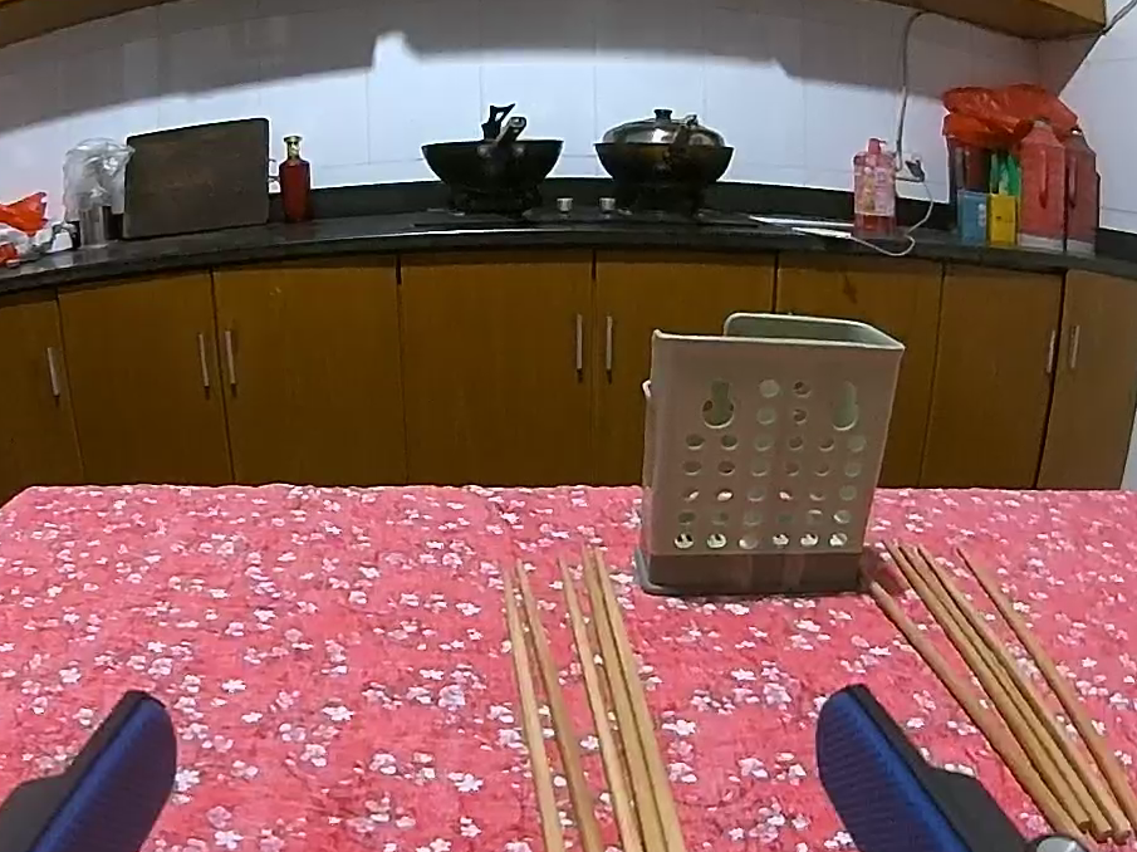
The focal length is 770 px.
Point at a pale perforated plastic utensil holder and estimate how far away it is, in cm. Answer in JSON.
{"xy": [765, 421], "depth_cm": 38.1}
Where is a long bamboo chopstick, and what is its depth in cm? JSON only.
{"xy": [520, 654], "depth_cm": 36.4}
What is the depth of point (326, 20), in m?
1.78
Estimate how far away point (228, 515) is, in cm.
52.6
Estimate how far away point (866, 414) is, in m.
0.38
